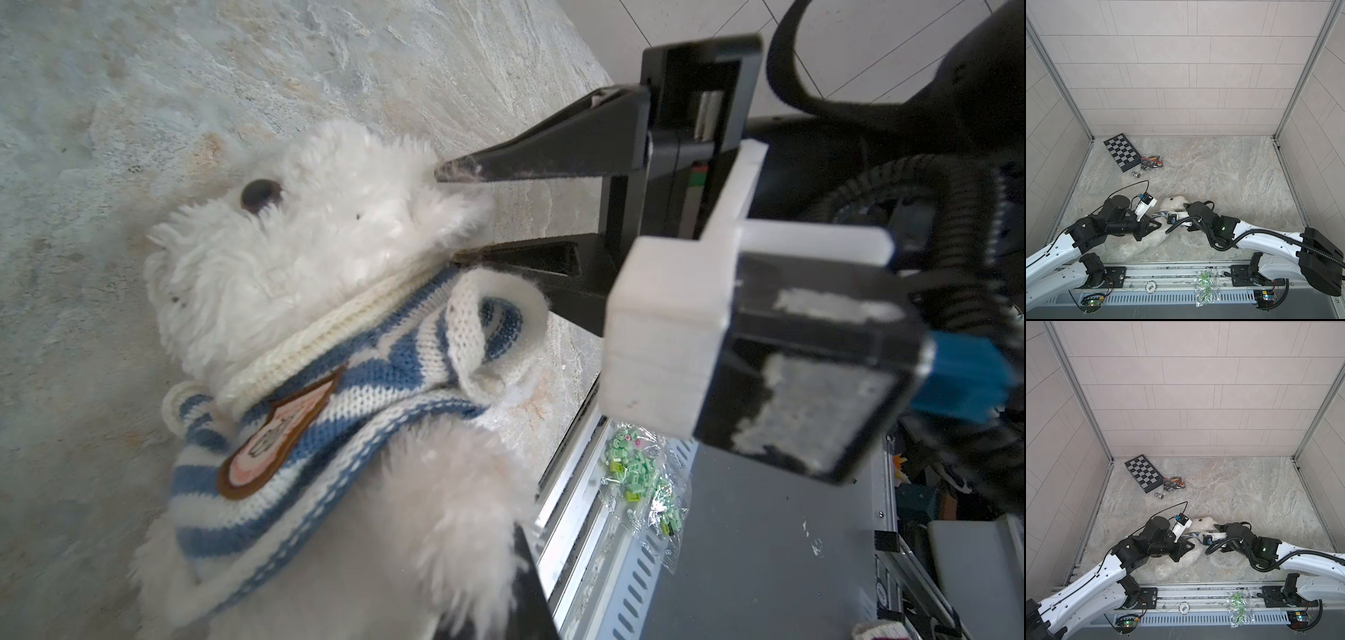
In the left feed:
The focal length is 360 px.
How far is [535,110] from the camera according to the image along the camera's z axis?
1.409ft

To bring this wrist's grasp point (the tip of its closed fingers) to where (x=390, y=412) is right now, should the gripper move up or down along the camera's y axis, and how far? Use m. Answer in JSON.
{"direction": "up", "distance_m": 0.033}

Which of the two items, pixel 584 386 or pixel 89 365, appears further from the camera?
pixel 584 386

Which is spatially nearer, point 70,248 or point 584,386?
point 70,248

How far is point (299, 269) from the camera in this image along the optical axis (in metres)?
0.13

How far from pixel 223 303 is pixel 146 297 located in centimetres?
12.0

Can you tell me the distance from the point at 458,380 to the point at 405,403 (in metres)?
0.02

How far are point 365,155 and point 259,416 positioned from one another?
0.323ft

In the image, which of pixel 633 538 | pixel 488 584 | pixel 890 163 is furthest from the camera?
pixel 633 538

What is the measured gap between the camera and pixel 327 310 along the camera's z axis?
12.3cm

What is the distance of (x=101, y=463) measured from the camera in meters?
0.17

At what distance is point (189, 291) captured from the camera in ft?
0.41

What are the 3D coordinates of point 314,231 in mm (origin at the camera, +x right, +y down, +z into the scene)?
(-64, -36, 128)

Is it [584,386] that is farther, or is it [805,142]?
[584,386]

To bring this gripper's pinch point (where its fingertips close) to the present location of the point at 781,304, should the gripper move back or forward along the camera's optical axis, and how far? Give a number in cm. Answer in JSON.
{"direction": "back", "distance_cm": 3.7}

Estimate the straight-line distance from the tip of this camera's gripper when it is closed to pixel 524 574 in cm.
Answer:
2.2

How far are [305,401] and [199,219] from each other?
85 mm

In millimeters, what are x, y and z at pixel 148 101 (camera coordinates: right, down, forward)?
(-215, -140, 223)

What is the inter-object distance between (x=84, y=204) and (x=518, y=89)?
398 mm

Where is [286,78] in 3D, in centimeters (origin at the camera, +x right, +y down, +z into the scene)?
(-16.0, -18.8, 27.5)

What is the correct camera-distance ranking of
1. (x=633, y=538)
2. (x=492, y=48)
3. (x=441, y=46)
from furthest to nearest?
1. (x=492, y=48)
2. (x=441, y=46)
3. (x=633, y=538)

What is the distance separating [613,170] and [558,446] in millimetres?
234

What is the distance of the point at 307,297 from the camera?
0.12 meters

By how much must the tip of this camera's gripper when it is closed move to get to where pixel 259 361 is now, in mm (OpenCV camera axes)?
(-74, -44, 21)

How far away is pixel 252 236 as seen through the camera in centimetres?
13.0

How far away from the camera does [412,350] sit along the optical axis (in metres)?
0.11

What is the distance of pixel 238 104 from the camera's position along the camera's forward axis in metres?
0.25
